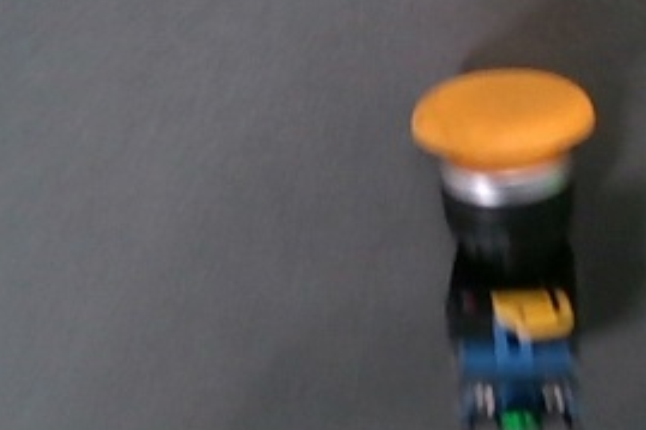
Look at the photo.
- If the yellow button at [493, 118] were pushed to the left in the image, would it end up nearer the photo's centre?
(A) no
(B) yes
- B
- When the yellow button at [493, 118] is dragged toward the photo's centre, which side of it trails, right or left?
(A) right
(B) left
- A
